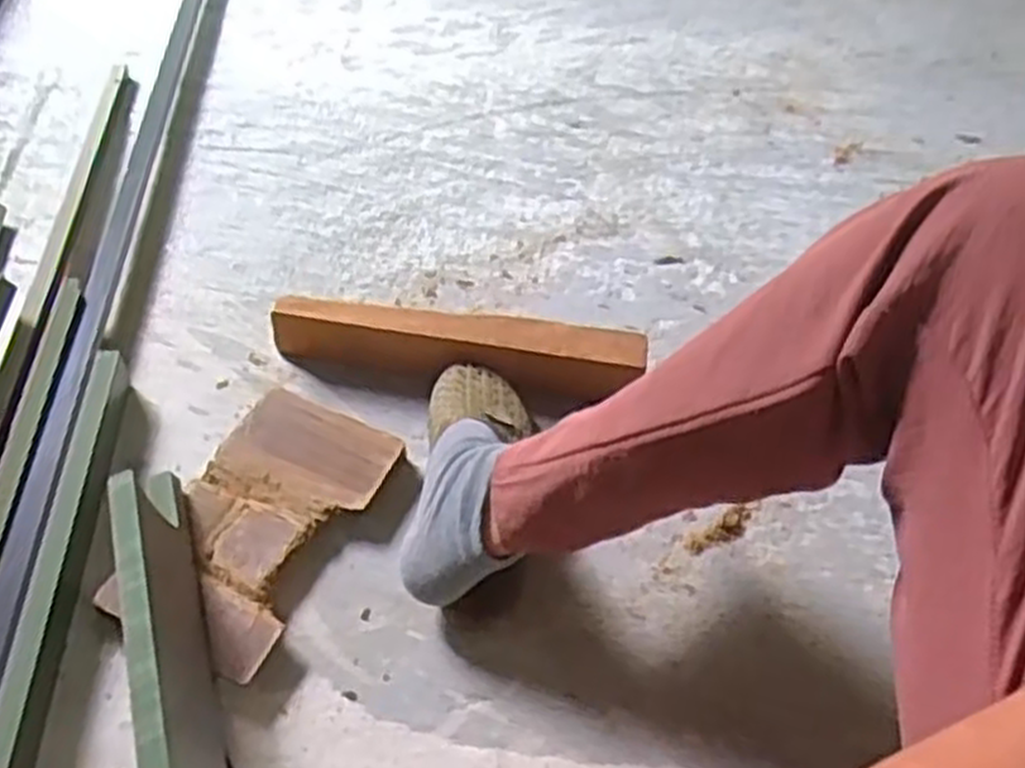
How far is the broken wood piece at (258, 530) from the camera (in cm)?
68.4
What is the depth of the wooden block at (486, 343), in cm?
78.5
